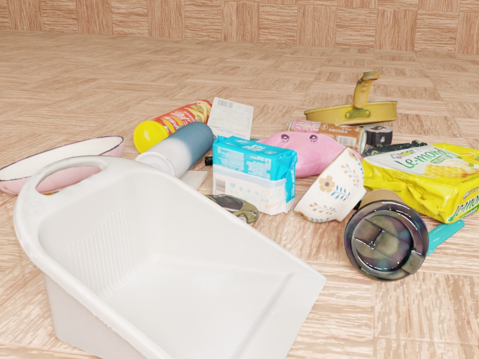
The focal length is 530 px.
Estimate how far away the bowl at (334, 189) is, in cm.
71.5
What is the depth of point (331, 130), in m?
0.984
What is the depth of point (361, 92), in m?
0.991
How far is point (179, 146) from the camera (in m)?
0.821
